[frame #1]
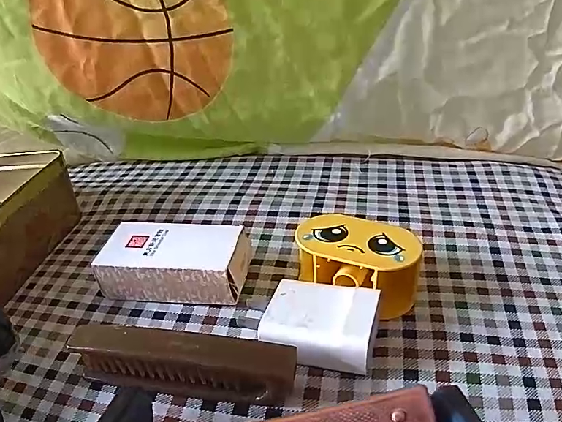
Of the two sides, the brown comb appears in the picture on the left.
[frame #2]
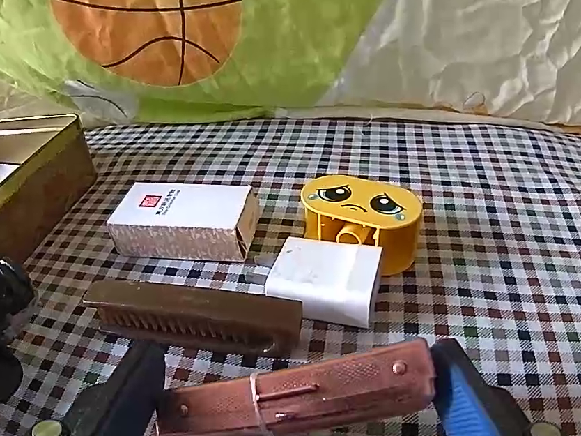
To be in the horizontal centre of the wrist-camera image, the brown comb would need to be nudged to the right.
